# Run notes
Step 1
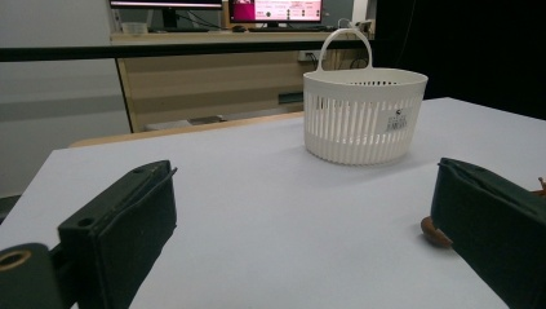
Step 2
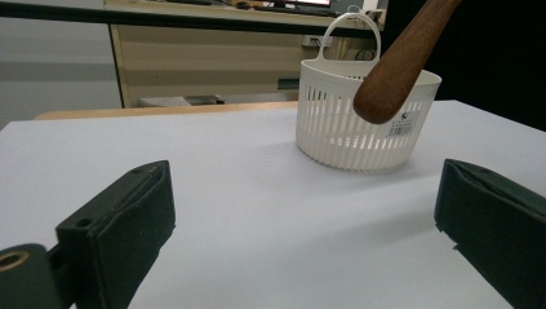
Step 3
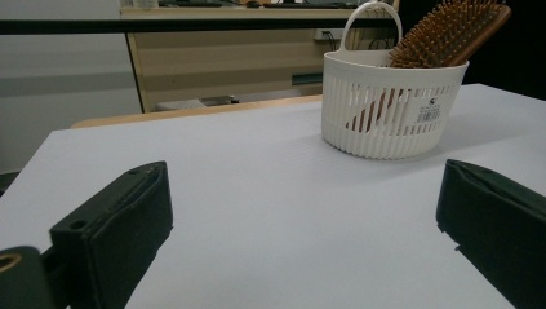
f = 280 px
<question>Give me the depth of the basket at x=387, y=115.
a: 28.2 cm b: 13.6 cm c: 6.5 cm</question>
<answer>a</answer>
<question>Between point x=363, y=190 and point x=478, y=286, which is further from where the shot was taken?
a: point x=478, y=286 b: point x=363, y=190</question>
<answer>b</answer>
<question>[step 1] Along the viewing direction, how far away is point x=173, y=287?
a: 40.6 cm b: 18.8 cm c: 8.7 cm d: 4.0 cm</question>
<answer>b</answer>
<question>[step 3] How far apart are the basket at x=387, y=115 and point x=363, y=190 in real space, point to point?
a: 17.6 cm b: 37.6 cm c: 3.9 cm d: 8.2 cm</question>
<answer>d</answer>
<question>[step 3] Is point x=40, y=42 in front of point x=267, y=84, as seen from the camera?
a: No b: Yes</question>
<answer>b</answer>
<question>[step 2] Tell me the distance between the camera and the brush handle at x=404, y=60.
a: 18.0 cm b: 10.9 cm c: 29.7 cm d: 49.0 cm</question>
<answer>a</answer>
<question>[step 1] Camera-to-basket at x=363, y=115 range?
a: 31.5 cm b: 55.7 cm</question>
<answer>a</answer>
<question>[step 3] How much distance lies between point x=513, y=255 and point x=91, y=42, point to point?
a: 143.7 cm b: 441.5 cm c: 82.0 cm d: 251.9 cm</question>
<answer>a</answer>
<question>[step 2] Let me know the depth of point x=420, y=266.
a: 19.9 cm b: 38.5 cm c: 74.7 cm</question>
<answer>a</answer>
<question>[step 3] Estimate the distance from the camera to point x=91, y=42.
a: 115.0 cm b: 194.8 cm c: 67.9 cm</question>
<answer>a</answer>
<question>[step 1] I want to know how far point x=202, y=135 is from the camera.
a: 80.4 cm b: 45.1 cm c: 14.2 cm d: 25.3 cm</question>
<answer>b</answer>
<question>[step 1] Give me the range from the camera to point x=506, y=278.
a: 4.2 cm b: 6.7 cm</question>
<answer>b</answer>
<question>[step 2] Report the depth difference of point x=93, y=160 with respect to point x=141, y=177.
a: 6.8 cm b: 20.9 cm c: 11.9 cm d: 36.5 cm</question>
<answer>b</answer>
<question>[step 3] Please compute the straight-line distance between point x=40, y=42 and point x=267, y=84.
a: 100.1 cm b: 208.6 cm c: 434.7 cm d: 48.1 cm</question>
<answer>a</answer>
